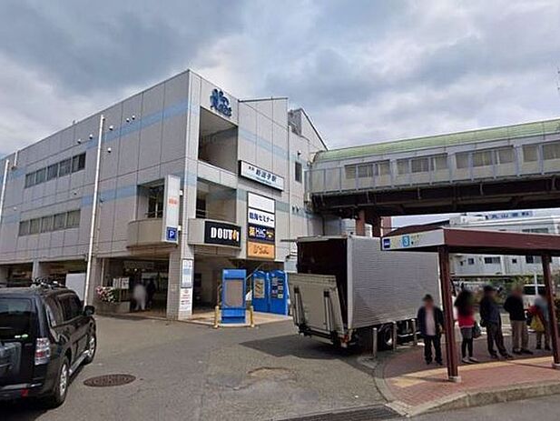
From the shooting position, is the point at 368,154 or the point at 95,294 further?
the point at 368,154

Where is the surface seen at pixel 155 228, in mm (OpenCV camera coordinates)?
(-6024, 879, 19476)

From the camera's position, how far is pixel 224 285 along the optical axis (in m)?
16.8

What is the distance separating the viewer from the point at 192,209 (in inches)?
783

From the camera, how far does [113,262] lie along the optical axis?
24.1m

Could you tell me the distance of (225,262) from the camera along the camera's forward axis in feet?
83.3

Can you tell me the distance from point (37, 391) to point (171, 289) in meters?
13.7

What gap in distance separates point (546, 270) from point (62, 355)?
31.7ft

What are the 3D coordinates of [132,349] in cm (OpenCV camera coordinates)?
(-409, 386, 1118)

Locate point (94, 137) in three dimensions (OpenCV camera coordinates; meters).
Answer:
(-11.96, -4.69, 25.97)

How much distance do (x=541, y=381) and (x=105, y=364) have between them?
8.99 meters

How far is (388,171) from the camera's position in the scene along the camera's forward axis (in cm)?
2849

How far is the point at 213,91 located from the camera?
22.1 metres

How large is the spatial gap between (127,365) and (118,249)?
14.4 meters

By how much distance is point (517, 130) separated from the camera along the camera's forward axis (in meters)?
26.3

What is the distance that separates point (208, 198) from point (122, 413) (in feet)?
62.1

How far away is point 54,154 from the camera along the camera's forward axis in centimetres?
2985

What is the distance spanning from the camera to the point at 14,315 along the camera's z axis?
18.9 ft

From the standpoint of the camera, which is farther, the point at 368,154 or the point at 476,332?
the point at 368,154

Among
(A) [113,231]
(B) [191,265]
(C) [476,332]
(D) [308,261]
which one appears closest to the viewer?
(C) [476,332]

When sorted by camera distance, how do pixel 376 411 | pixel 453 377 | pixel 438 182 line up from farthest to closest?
1. pixel 438 182
2. pixel 453 377
3. pixel 376 411

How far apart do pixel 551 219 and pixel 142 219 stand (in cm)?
4727

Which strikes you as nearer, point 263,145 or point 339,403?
point 339,403
